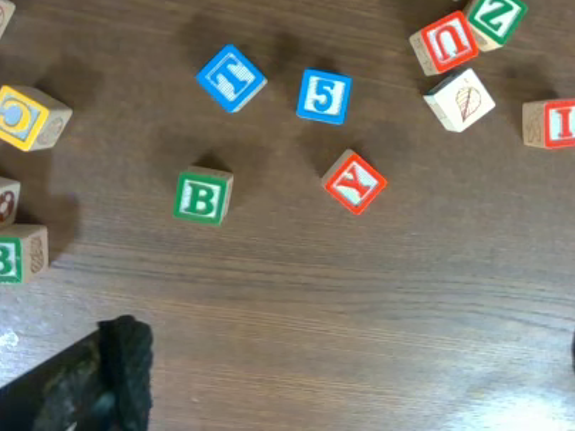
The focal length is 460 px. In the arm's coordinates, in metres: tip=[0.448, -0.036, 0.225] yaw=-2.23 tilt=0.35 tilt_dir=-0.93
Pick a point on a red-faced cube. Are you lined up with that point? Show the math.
Red-faced cube: pixel (355, 182)
Going straight down, the gripper lands at: (314, 184)
Gap right in the image ≈ 0.025 m
Gap up in the image ≈ 0.005 m
Image right, in the arm's axes = (cos(yaw), sin(yaw)) = (cos(-2.23), sin(-2.23)) = (-0.612, -0.790)
Image up, in the arm's axes = (-sin(yaw), cos(yaw)) = (0.790, -0.612)
Move = gap right × image right + gap up × image up = 0.025 × (-0.612, -0.790) + 0.005 × (0.790, -0.612) = (-0.011, -0.023) m
Goal = tip + move = (0.448, -0.036) + (-0.011, -0.023) = (0.437, -0.059) m
Length of the move = √((-0.011)² + (-0.023)²) = 0.025 m
Lined up (within 0.02 m)? 0.025 ≥ 0.02, so no
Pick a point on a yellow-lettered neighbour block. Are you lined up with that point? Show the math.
Yellow-lettered neighbour block: pixel (26, 120)
Going straight down, the gripper lands at: (314, 184)
Gap right in the image ≈ -0.173 m
Gap up in the image ≈ 0.044 m
Image right, in the arm's axes = (cos(yaw), sin(yaw)) = (cos(-2.23), sin(-2.23)) = (-0.612, -0.790)
Image up, in the arm's axes = (-sin(yaw), cos(yaw)) = (0.790, -0.612)
Move = gap right × image right + gap up × image up = -0.173 × (-0.612, -0.790) + 0.044 × (0.790, -0.612) = (0.141, 0.110) m
Goal = tip + move = (0.448, -0.036) + (0.141, 0.110) = (0.589, 0.074) m
Length of the move = √(0.141² + 0.110²) = 0.179 m
Lined up (within 0.02 m)? 0.179 ≥ 0.02, so no
